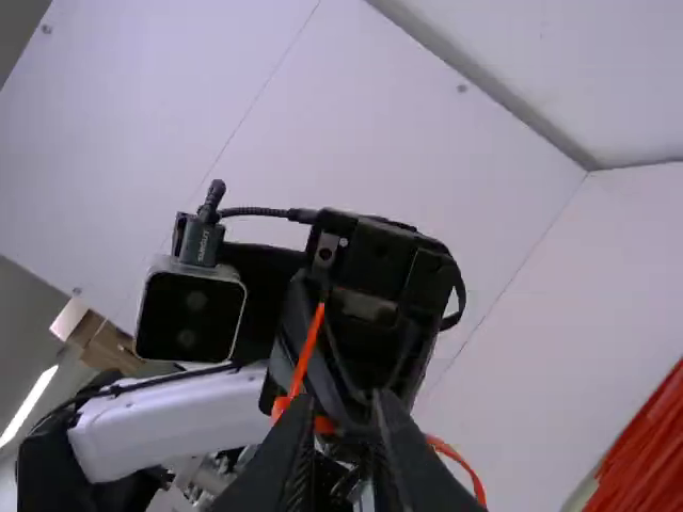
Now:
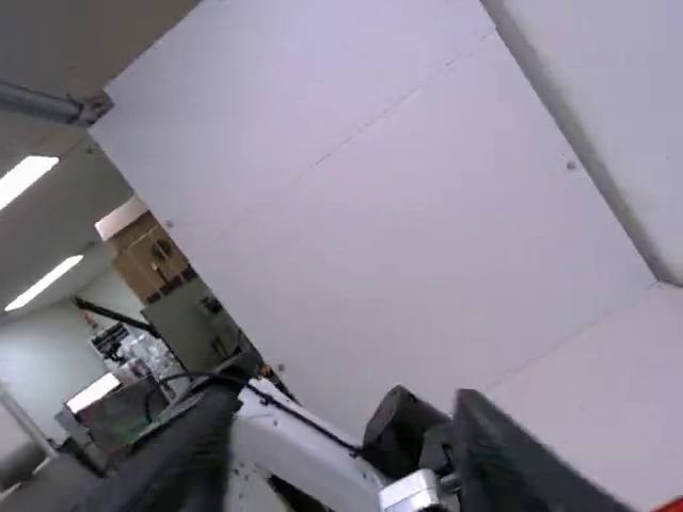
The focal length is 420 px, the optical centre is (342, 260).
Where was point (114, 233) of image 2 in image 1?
[71, 331]
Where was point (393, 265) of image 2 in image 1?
hidden
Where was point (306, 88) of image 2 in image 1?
[168, 102]
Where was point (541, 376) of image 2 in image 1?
[512, 307]
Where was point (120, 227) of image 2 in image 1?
[77, 322]
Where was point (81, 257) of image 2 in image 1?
[56, 367]
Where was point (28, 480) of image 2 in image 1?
out of view
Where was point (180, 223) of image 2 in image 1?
[90, 286]
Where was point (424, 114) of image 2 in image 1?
[297, 88]
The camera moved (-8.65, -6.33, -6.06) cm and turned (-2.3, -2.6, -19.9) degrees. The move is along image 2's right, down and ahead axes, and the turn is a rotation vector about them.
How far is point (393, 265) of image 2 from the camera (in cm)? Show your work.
In image 1: hidden, so can't triangulate
Estimated depth ≈ 84.4 cm
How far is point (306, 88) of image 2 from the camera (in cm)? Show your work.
In image 1: (168, 102)
Lens distortion: small
Corrected for the turn = (168, 102) rotated by (2.3, 2.6, 19.9) degrees = (253, 38)
Parallax in x = 253 - 306 = -53 px
Pixels from centre = 253 - 342 = -89 px
Depth = (focal length × move right - pixels from centre × move ahead) / parallax = (420 × (-8.65) - (-89) × (-6.06)) / (-53) = (-3633 - 539.34) / (-53) = -4172.34 / (-53) = 78.7 cm
